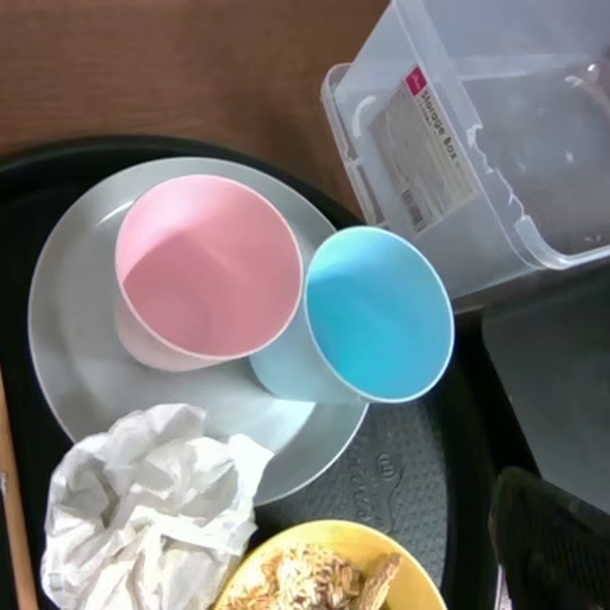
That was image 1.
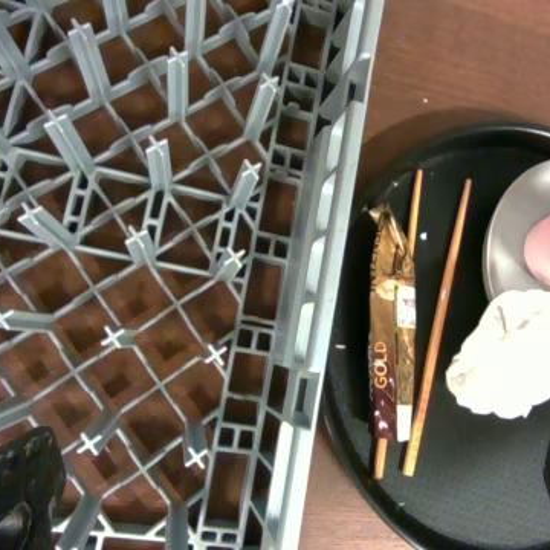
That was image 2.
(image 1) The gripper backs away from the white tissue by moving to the right.
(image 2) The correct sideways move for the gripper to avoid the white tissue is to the left.
